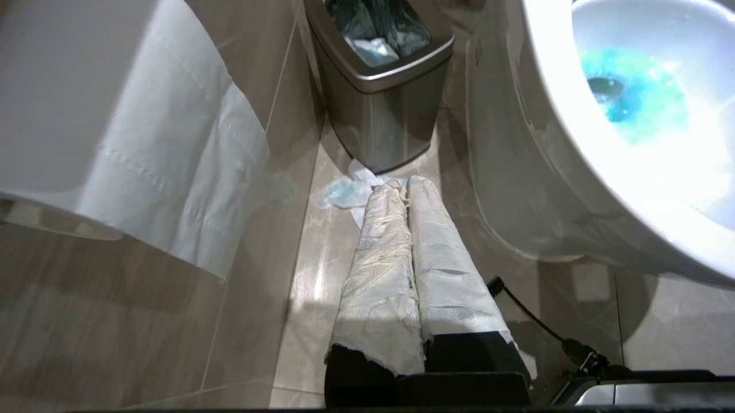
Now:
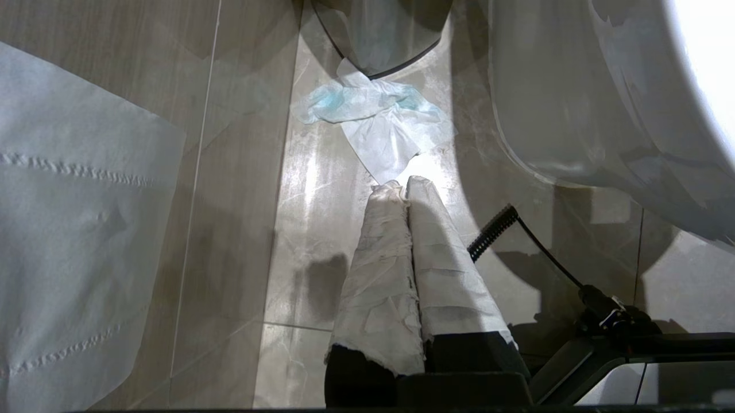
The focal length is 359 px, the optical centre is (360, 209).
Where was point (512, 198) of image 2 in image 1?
[498, 271]
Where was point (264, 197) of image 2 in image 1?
[284, 264]
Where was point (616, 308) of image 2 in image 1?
[592, 351]
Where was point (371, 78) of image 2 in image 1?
[375, 174]
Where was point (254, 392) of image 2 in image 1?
out of view
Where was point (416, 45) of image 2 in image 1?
[410, 150]
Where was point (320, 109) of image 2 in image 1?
[334, 198]
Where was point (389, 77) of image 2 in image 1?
[390, 174]
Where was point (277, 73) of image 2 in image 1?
[302, 168]
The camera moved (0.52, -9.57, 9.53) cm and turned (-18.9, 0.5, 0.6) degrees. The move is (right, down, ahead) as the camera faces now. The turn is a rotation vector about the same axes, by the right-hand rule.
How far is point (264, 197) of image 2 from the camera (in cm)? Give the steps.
Match in image 1: (284, 264)
Lens distortion: small
Without the rotation = (284, 264) rotated by (18.9, -0.5, -0.6) degrees = (280, 145)
Disparity in y = 145 - 197 = -52 px
Pixels from centre = 145 - 209 = -64 px
Depth = (focal length · move down - pixels from centre · move ahead) / disparity = (359 · (-9.57) - (-64) · 9.53) / (-52) = (-3435.63 - (-609.92)) / (-52) = -2825.71 / (-52) = 54.3 cm
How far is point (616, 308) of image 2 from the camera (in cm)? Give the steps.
Match in image 1: (592, 351)
Lens distortion: too large to triangulate
Estimated depth ≈ 44.2 cm
